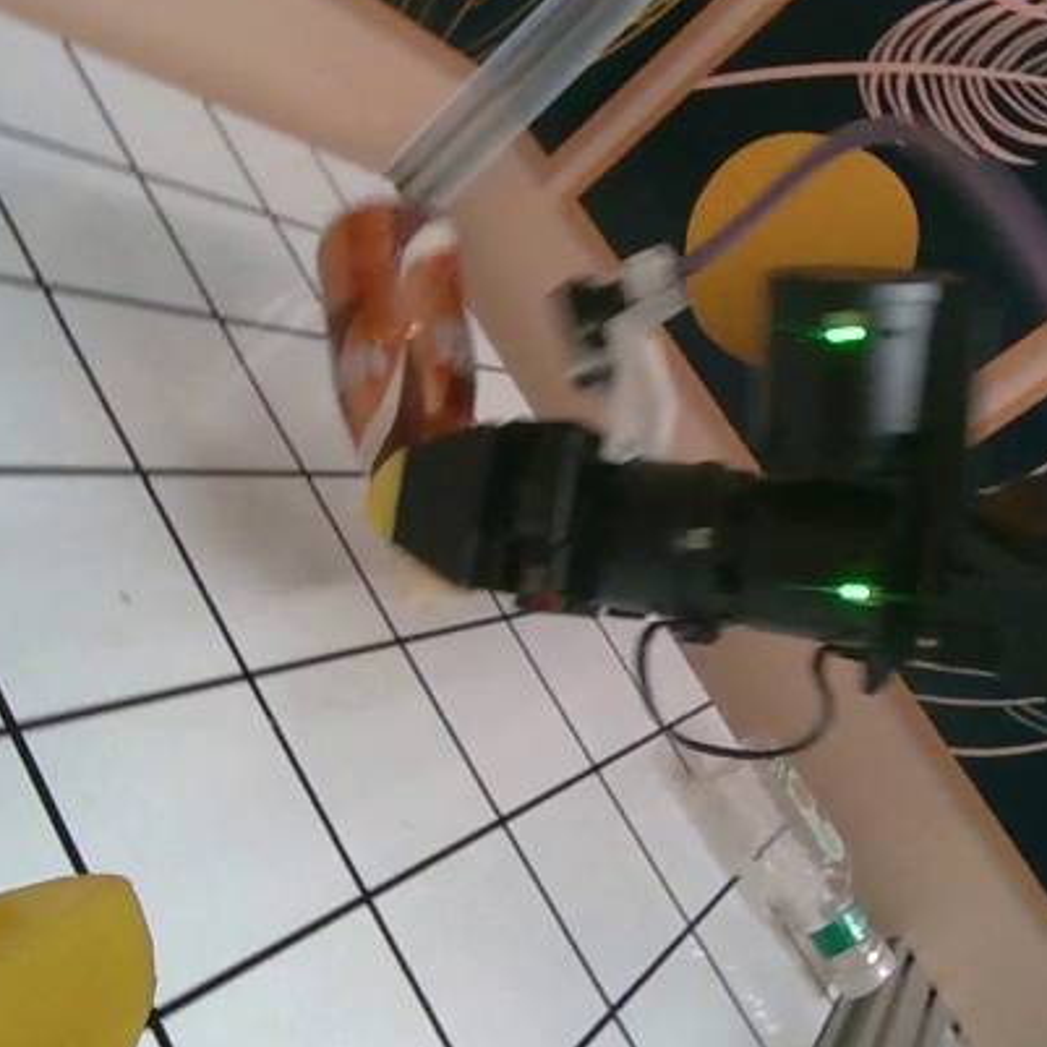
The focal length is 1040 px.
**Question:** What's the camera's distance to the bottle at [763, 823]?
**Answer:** 68.6 centimetres

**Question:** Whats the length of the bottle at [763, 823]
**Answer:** 16.8 centimetres

